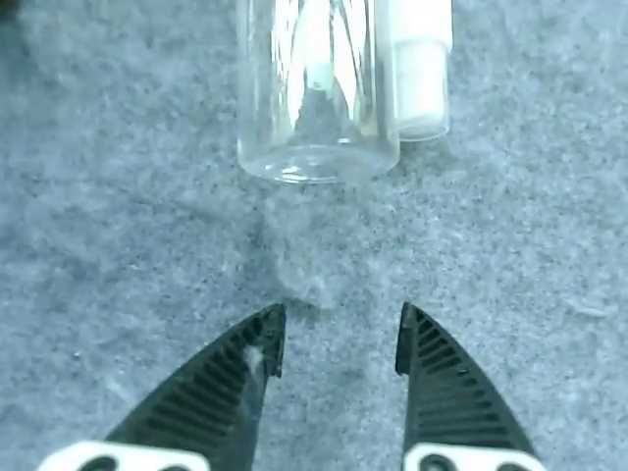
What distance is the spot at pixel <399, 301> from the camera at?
Seen from the camera, the spot at pixel <399, 301> lies at a depth of 0.137 m.
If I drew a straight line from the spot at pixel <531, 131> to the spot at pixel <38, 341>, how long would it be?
The spot at pixel <531, 131> and the spot at pixel <38, 341> sit about 0.161 m from each other.
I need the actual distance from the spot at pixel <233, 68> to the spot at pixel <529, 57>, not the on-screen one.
The real-world distance between the spot at pixel <233, 68> and the spot at pixel <529, 57> is approximately 0.099 m.
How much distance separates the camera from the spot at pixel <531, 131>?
Along the camera's viewing axis, the spot at pixel <531, 131> is 0.149 m out.
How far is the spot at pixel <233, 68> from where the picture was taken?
From the viewpoint of this photo, the spot at pixel <233, 68> is 0.133 m away.
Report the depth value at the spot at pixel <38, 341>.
Measured from the camera, the spot at pixel <38, 341> is 0.118 m away.
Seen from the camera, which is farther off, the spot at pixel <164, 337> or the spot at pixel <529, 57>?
Given the spot at pixel <164, 337> and the spot at pixel <529, 57>, the farther one from the lens is the spot at pixel <529, 57>.
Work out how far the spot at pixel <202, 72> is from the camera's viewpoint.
Along the camera's viewing axis, the spot at pixel <202, 72> is 0.131 m out.
